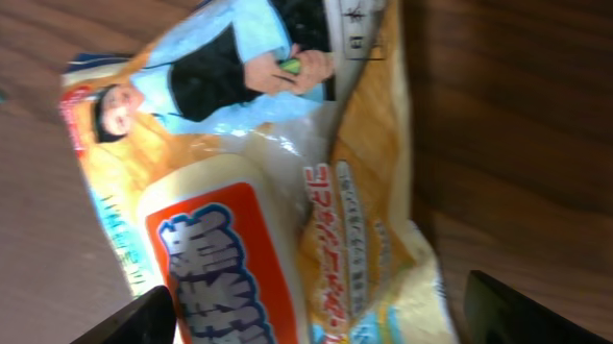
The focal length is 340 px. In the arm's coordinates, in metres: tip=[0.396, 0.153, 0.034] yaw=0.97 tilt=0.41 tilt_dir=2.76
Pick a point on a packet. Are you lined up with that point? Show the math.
Packet: at (237, 126)
Spot straight below the gripper: (309, 310)
Error right in the picture ≈ -0.015 m
Error up in the picture ≈ 0.049 m
Picture right, in the arm's axes = (cos(yaw), sin(yaw)) = (cos(0.97), sin(0.97)) = (0.565, 0.825)
Picture up, in the arm's axes = (-sin(yaw), cos(yaw)) = (-0.825, 0.565)
Move = error right × picture right + error up × picture up = -0.015 × (0.565, 0.825) + 0.049 × (-0.825, 0.565) = (-0.049, 0.015) m
New position = tip + move = (0.396, 0.153) + (-0.049, 0.015) = (0.347, 0.168) m
Distance to move = √((-0.049)² + 0.015²) = 0.051 m
Lined up (within 0.02 m)? 0.051 ≥ 0.02, so no
